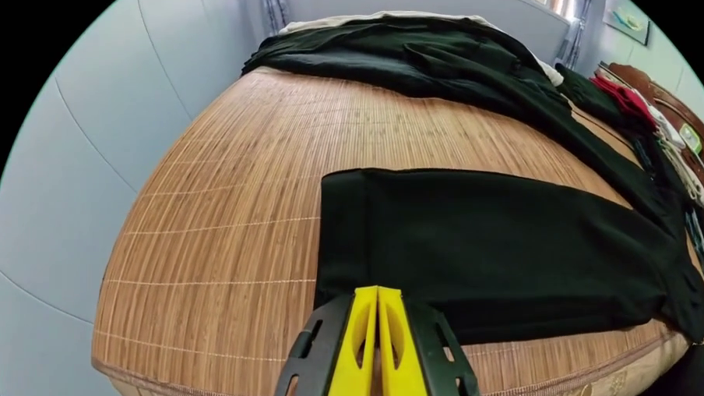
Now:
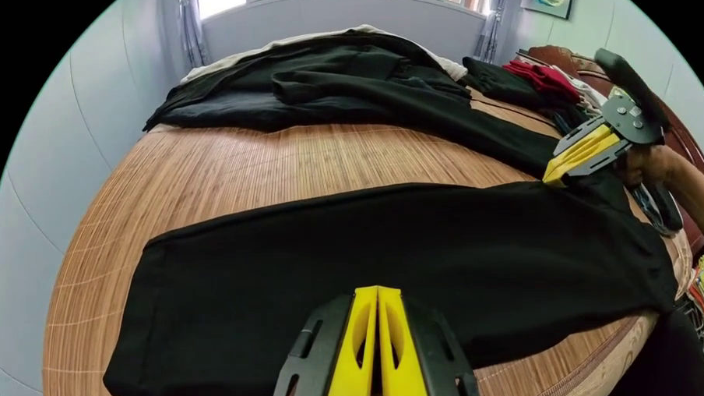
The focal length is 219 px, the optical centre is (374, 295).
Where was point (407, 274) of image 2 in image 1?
[566, 246]
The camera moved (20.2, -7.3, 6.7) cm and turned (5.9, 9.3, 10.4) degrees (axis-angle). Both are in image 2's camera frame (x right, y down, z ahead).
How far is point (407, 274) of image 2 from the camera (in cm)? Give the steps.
In image 1: (566, 246)
Lens distortion: too large to triangulate
Depth ≈ 24.8 cm
